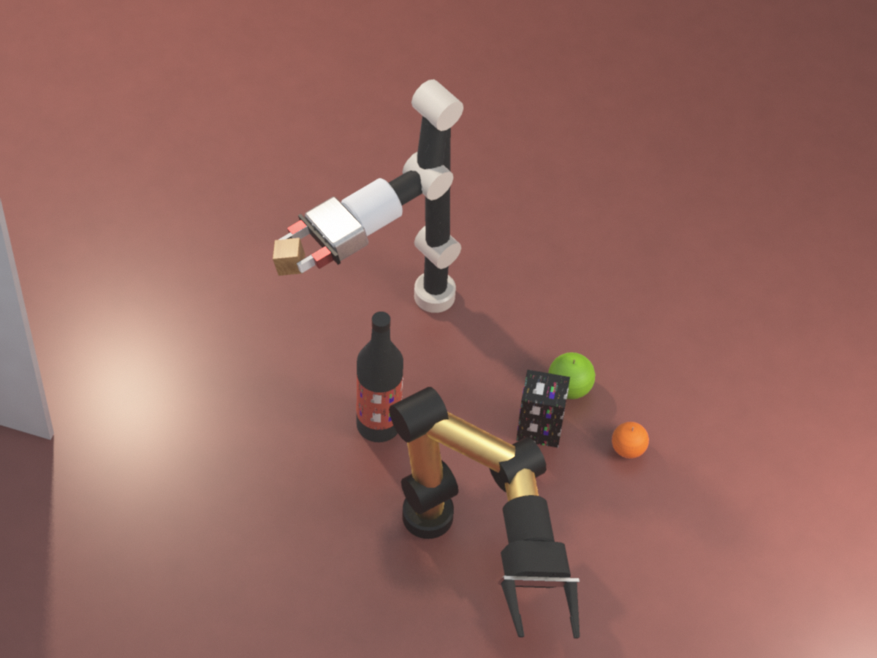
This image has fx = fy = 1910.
Input: What is the distance between the camera and the surface at (272, 501) (m)? Leave out the unit.
Output: 3.15
Input: Could you estimate how far the cube at (288, 256) is from the camera (m)? Leave out the unit.
Output: 2.96
Input: Could you estimate how far the surface at (431, 420) is from the camera (m)? Leave out the unit.
Output: 2.94
Input: How do the surface at (149, 183) and the bottle at (378, 382) compare, which is closer to the camera?
Output: bottle at (378, 382)
Input: Which has the larger depth value, the surface at (413, 505) or the surface at (2, 21)?
Output: surface at (2, 21)
Input: Say how far the cube at (288, 256) is from the surface at (414, 182). Use m. Leave out the unit.
Output: 0.24
Input: Of the surface at (414, 182) and the surface at (304, 22), which sits deeper in the scene?
Output: surface at (304, 22)
Input: Give me the range from the camera to the box at (543, 407). Use m. Leave out the unit.
Output: 3.15
